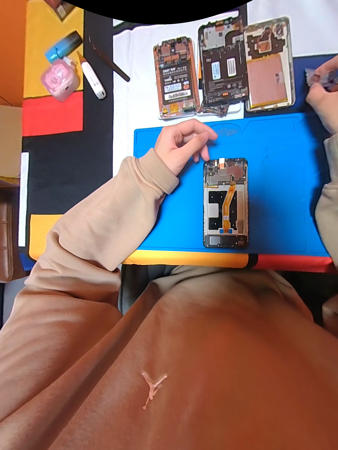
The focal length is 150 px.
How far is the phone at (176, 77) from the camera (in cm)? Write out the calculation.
Edges: (171, 39), (180, 117)
Physical span across the line of sight ≈ 14.2 cm
Span in the image = √((180 - 171)² + (117 - 39)²) = 79 px
Distance = focal length × physical span / span in the image = 150 × 14.2 / 79 = 27.0 cm
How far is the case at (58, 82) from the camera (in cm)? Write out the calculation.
Edges: (47, 90), (74, 64)
Physical span across the line of sight ≈ 7.8 cm
Span in the image = √((74 - 47)² + (90 - 64)²) = 37 px
Distance = focal length × physical span / span in the image = 150 × 7.8 / 37 = 31.6 cm
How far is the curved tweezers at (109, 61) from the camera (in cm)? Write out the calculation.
Edges: (88, 40), (128, 82)
Physical span across the line of sight ≈ 11.5 cm
Span in the image = √((128 - 88)² + (82 - 40)²) = 58 px
Distance = focal length × physical span / span in the image = 150 × 11.5 / 58 = 29.7 cm
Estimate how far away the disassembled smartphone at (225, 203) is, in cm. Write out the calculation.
Edges: (226, 158), (225, 248)
Physical span across the line of sight ≈ 15.1 cm
Span in the image = √((226 - 225)² + (248 - 158)²) = 90 px
Distance = focal length × physical span / span in the image = 150 × 15.1 / 90 = 25.2 cm
